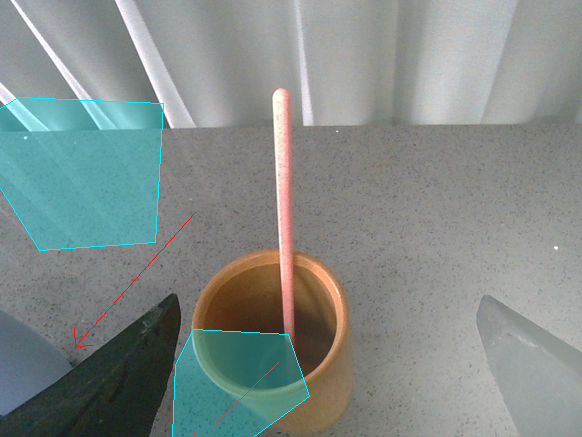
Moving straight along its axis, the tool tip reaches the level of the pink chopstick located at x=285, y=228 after 0.088 m.
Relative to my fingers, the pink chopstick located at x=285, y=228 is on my left.
